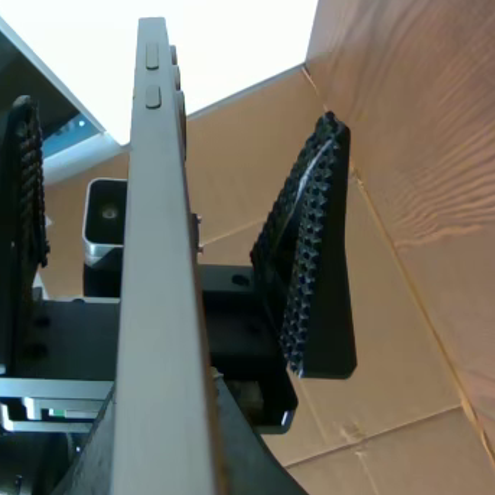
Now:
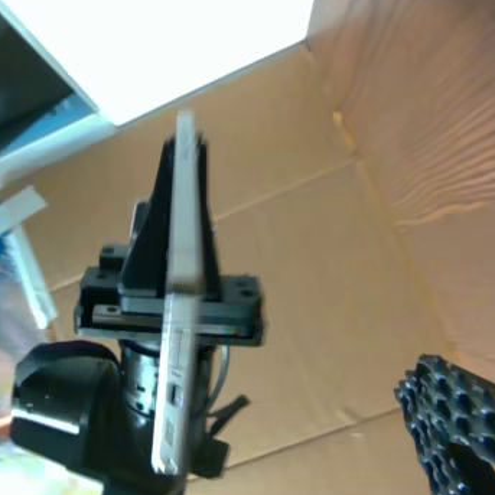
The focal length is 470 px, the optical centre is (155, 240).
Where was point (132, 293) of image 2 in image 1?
moved
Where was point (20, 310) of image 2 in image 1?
hidden
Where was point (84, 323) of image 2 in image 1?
moved
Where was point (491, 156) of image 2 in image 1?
[488, 181]
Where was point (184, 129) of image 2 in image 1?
moved
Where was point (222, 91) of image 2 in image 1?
[225, 112]
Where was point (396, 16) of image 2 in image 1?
[393, 44]
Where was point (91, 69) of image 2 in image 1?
[96, 92]
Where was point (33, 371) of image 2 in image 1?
moved
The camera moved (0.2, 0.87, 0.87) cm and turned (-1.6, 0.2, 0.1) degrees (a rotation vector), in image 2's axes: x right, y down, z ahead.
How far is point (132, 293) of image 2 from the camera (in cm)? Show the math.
In image 1: it moved, so can't triangulate
Depth by eye ~ 22.7 cm
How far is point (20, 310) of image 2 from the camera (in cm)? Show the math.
In image 1: hidden, so can't triangulate
Depth by eye ~ 83.0 cm
